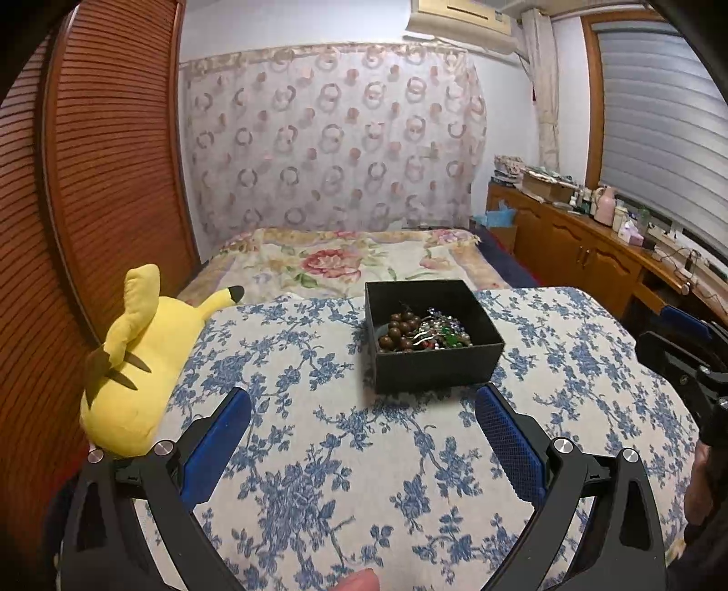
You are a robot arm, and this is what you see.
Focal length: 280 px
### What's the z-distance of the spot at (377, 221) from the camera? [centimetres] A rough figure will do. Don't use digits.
two hundred fifteen centimetres

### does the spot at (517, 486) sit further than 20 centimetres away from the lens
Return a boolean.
false

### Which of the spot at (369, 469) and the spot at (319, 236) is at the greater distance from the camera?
the spot at (319, 236)

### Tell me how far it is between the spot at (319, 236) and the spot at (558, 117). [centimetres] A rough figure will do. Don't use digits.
two hundred nine centimetres

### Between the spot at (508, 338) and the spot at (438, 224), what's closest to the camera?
the spot at (508, 338)

